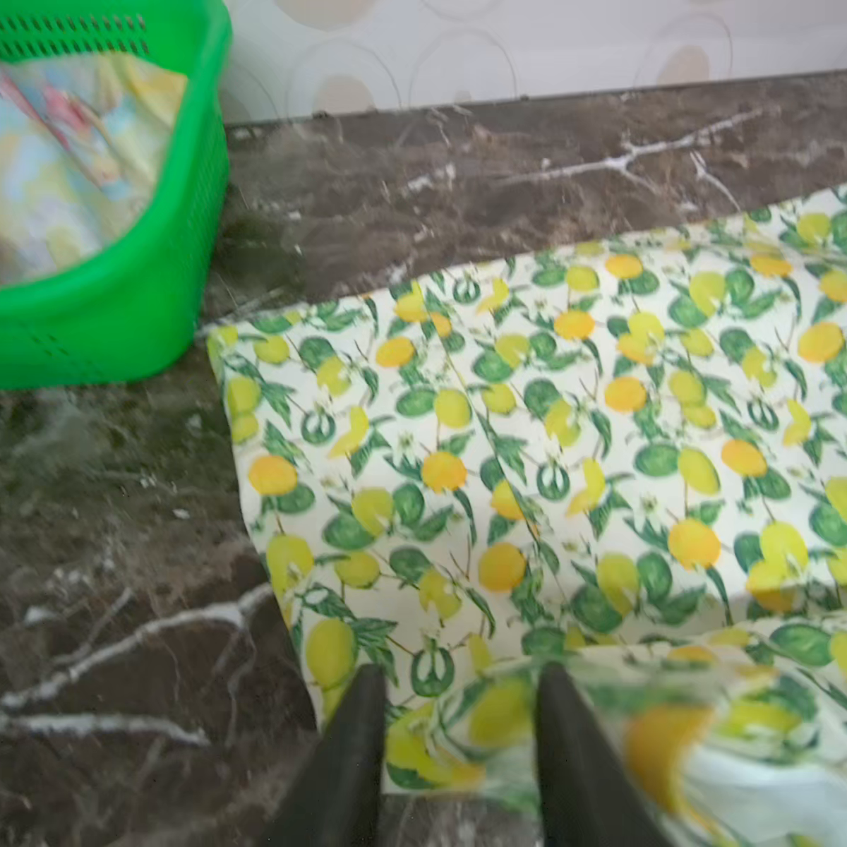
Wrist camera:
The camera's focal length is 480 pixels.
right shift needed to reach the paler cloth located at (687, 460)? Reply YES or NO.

YES

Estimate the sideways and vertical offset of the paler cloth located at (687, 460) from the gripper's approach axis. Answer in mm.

122 to the right and 40 down

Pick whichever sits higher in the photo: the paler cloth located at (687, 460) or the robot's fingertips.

the paler cloth located at (687, 460)

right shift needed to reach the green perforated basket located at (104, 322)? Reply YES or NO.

NO

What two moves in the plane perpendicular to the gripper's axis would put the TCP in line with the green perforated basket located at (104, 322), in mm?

161 to the left and 29 up

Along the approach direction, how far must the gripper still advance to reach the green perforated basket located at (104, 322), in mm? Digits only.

156

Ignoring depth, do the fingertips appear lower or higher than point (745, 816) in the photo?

higher

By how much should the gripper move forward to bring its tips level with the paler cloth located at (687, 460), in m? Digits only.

0.152

